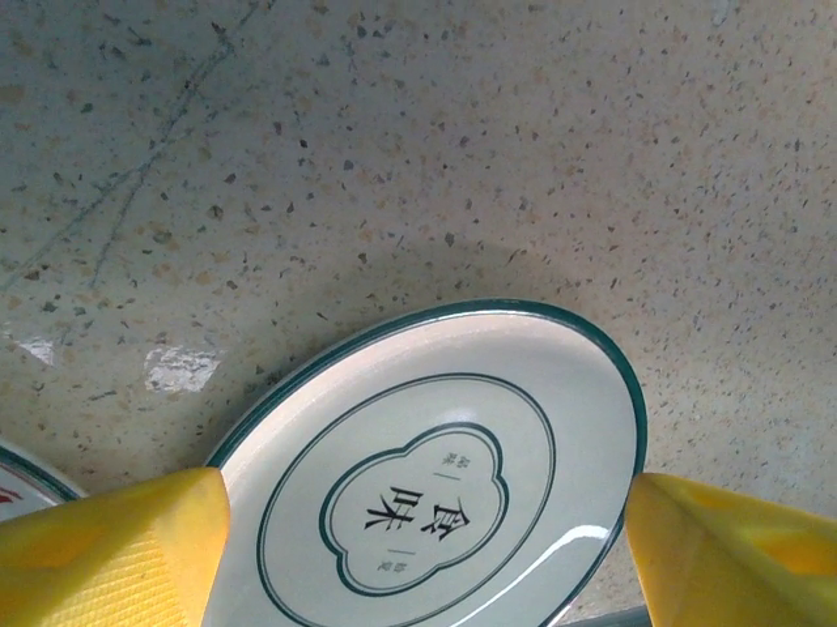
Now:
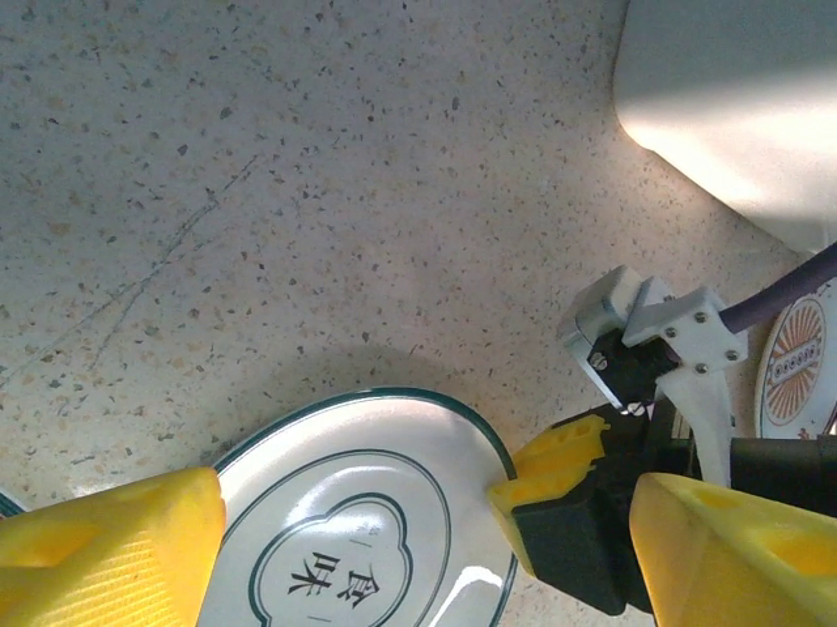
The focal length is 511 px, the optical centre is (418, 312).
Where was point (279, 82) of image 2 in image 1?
out of view
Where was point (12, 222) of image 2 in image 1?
out of view
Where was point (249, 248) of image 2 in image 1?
[284, 117]
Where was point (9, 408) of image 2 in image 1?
[1, 337]
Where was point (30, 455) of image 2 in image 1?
[38, 390]
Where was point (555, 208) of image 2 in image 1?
[732, 45]
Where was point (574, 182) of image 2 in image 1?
[770, 0]
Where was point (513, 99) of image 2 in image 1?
out of view
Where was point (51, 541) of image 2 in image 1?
on the gripper
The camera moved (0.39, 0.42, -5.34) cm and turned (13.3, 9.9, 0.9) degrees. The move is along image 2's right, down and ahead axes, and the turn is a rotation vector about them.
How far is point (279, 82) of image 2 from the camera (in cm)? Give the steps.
In image 1: out of view, so can't triangulate
Depth by eye ≈ 17.4 cm
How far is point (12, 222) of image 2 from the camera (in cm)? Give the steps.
In image 1: out of view, so can't triangulate
Depth by eye ≈ 14.2 cm
